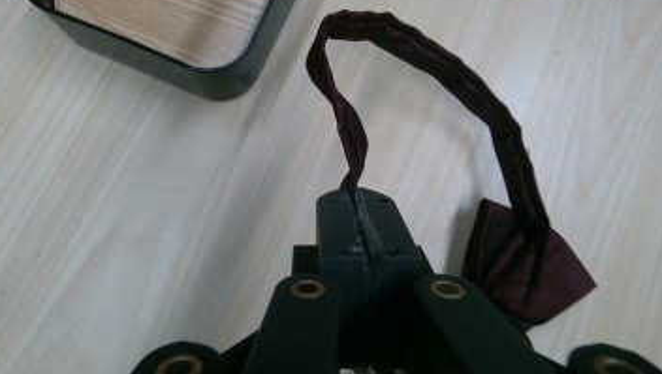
Question: Quick one: depth of the bow at (523, 273)?
Answer: About 16.2 centimetres.

Question: Estimate the distance that separates the spot at (399, 117) and the strap at (442, 76).
Answer: About 2.8 centimetres.

Question: Depth estimate for the spot at (506, 299), please.
Answer: About 16.0 centimetres.

